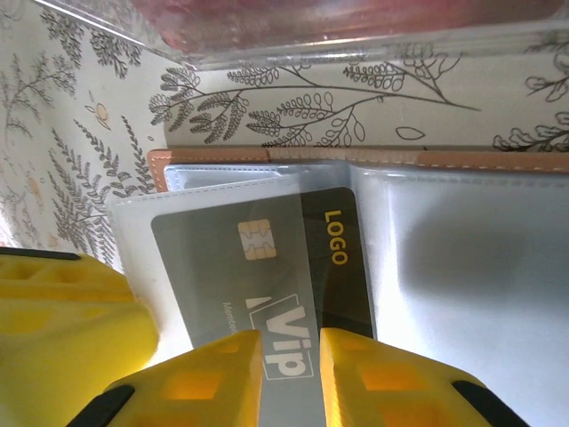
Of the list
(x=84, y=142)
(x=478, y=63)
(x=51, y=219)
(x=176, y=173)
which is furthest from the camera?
(x=51, y=219)

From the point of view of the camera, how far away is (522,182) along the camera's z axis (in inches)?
2.80

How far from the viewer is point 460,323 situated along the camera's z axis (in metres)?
0.089

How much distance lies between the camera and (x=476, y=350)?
89mm

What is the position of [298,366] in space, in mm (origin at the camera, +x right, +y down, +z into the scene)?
(3, 45, 102)

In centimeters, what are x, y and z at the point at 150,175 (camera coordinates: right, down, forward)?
(-5.8, -1.6, 14.8)

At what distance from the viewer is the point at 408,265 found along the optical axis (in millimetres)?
91

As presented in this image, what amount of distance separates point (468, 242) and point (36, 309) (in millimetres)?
107

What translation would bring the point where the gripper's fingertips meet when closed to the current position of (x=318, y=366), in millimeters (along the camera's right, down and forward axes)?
(8, 9, 9)

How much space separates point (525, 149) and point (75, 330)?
4.21 inches

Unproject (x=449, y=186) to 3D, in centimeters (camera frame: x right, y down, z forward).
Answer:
(3.7, -0.6, 7.9)

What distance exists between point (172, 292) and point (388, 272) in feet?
0.197

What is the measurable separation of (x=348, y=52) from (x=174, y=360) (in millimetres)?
79

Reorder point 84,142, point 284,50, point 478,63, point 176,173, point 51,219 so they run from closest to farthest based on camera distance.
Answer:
point 478,63 → point 284,50 → point 176,173 → point 84,142 → point 51,219

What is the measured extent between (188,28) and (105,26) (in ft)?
0.151

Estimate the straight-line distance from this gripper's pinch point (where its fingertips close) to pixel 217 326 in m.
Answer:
0.022

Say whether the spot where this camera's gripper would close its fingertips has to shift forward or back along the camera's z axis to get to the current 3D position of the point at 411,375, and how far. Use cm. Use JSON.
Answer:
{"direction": "back", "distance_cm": 2.6}

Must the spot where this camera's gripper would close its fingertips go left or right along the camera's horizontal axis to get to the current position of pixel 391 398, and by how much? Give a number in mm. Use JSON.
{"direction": "right", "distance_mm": 17}

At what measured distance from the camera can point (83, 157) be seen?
0.583 feet

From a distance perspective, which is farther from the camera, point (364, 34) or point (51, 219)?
point (51, 219)

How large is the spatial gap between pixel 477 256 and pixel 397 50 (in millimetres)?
51

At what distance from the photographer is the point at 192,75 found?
0.370 ft

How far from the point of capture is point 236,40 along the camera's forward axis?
3.86 inches

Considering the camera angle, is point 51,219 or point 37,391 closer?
point 37,391

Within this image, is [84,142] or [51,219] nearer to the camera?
[84,142]

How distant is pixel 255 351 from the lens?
0.079 m

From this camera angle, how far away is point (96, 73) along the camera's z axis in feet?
0.469
